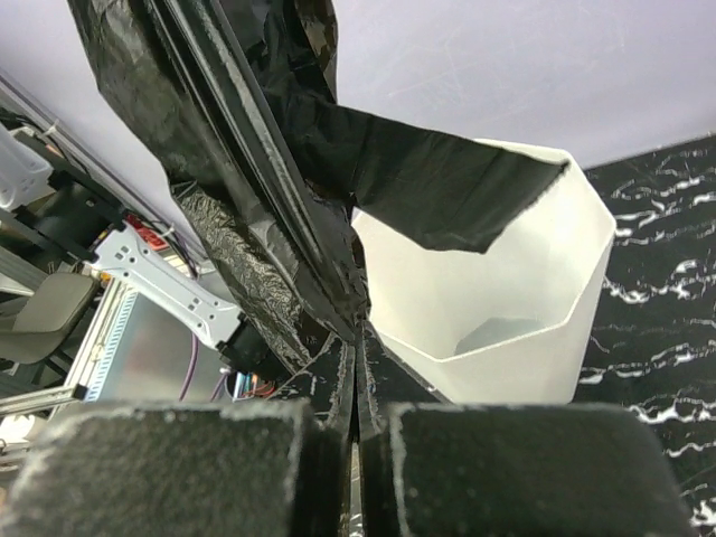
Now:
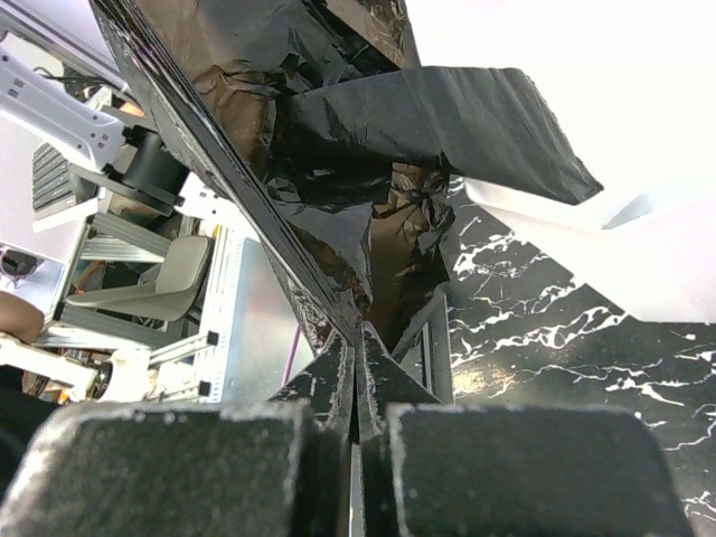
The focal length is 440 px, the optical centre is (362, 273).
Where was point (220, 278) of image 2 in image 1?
[103, 328]
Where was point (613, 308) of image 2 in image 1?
hidden
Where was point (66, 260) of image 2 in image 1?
out of view
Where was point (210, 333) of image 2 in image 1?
[78, 387]
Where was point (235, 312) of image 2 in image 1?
[111, 368]
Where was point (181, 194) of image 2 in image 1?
[92, 251]
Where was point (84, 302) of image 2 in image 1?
out of view
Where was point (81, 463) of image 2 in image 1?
on the gripper
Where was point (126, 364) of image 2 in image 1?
out of view
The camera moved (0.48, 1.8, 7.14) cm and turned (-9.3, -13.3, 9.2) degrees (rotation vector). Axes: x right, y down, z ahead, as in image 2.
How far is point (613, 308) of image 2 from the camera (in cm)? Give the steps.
In image 1: hidden, so can't triangulate
Estimated depth ≈ 47.0 cm
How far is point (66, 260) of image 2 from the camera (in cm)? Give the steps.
In image 1: out of view, so can't triangulate
Estimated depth ≈ 203.5 cm
